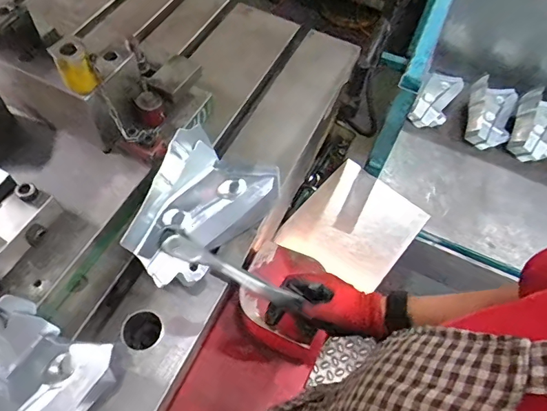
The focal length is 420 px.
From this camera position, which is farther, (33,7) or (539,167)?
(539,167)

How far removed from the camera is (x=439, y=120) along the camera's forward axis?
1308 millimetres

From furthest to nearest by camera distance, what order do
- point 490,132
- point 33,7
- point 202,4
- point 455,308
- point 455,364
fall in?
point 490,132 > point 202,4 > point 33,7 > point 455,308 > point 455,364

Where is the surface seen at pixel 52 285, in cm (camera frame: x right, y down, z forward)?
(-27.9, 10.0, 53.5)

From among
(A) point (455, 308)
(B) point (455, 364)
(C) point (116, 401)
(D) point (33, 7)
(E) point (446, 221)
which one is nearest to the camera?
(B) point (455, 364)

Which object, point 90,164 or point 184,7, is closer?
point 90,164

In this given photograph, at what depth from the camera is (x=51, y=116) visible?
0.64m

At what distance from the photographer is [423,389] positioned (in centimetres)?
24.2

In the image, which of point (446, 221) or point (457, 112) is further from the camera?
point (457, 112)

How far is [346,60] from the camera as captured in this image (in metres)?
0.92

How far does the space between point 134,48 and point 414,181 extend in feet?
2.79

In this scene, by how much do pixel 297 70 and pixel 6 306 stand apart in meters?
0.67

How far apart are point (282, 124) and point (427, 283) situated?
0.67 metres

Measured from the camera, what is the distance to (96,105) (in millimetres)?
592

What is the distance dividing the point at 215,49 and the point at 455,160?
2.554 feet

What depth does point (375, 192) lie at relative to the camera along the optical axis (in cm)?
93.9

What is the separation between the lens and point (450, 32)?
4.568 feet

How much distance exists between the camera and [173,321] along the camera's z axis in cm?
56.8

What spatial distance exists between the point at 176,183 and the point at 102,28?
18.77 inches

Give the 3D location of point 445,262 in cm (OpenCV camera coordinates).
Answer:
(44.9, 14.9, 111.1)

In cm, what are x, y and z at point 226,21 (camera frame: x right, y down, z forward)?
(-10.1, -39.6, 91.3)

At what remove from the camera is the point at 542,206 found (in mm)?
1174

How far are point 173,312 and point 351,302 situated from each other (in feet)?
0.79
